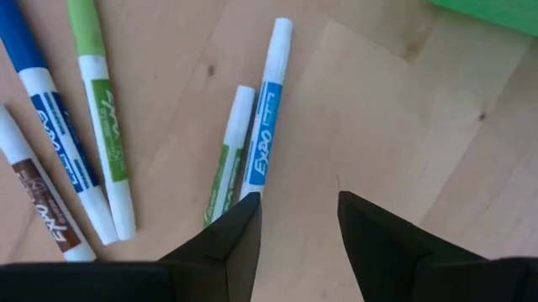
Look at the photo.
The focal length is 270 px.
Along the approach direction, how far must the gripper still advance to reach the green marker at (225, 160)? About 1.9 centimeters.
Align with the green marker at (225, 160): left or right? Left.
